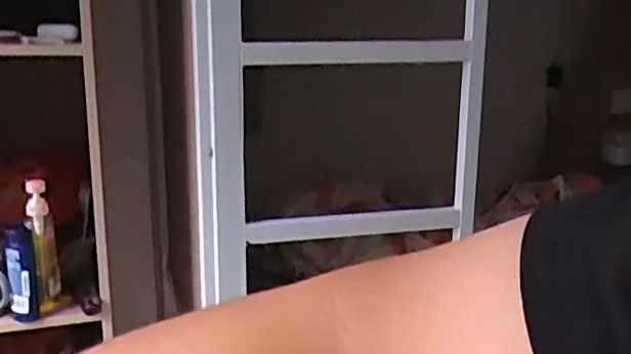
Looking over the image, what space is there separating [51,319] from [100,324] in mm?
88

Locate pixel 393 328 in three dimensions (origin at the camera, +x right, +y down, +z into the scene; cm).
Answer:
(3.0, 5.9, 25.3)

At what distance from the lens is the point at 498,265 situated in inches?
9.73

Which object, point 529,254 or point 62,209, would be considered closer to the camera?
point 529,254

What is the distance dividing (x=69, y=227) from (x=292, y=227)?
71.8 cm

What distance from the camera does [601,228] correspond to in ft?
0.766

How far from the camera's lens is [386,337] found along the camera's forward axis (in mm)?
253

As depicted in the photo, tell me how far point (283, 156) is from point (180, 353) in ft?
3.736

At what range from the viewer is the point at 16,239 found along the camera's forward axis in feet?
3.781

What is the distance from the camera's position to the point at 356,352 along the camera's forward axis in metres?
0.256

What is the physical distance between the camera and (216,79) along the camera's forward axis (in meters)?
0.938

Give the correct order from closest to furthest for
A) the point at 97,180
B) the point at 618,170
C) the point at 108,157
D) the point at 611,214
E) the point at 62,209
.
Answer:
the point at 611,214 < the point at 97,180 < the point at 62,209 < the point at 108,157 < the point at 618,170

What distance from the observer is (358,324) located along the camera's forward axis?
0.259 m

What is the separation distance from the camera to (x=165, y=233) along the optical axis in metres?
2.004

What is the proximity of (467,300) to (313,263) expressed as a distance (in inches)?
50.01

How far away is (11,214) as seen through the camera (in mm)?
1359

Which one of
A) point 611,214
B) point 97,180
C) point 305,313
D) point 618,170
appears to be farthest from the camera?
point 618,170

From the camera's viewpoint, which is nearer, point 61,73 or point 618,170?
point 61,73

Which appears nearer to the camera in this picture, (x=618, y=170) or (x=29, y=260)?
(x=29, y=260)

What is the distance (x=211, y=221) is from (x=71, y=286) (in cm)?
51.1

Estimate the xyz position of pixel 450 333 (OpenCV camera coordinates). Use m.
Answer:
(0.051, 0.059, 0.244)

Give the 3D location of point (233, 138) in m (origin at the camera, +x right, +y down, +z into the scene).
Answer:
(-0.120, -0.056, 0.951)

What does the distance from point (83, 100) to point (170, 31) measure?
777mm
